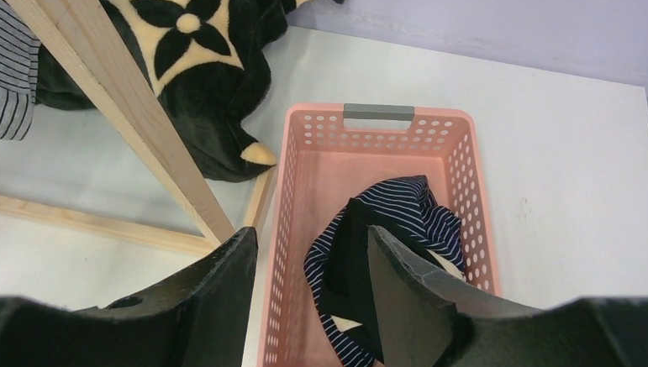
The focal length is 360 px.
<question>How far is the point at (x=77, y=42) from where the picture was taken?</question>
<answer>12.6 centimeters</answer>
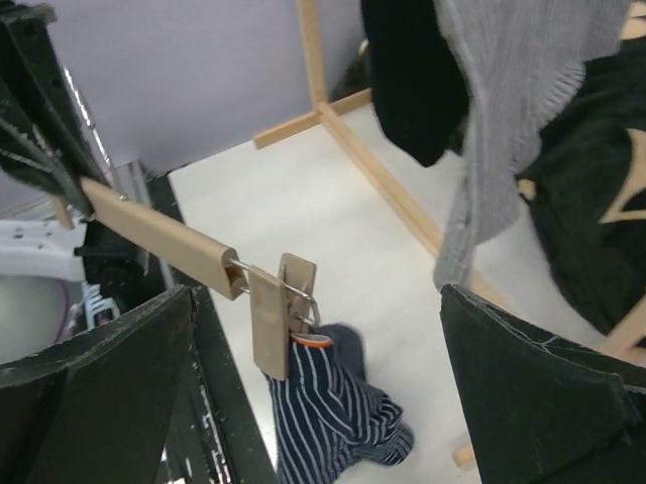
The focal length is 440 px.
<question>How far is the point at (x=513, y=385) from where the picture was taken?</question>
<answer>9.4 centimeters</answer>
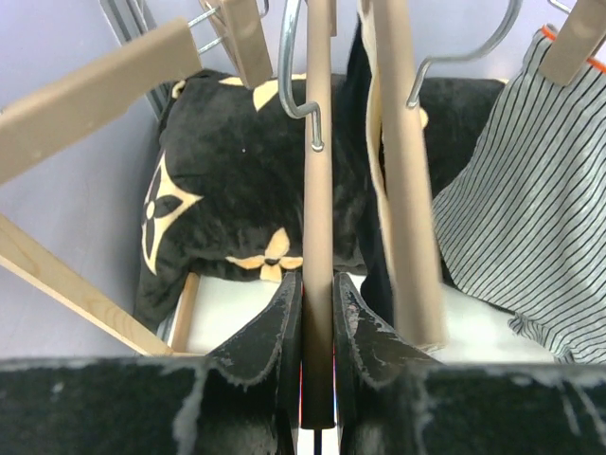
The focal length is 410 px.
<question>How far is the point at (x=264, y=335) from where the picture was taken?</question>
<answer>9.0 centimeters</answer>
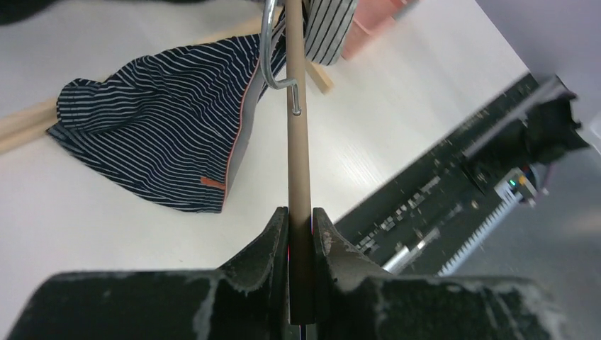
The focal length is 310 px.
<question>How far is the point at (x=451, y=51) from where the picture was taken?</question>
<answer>62.8 centimeters</answer>
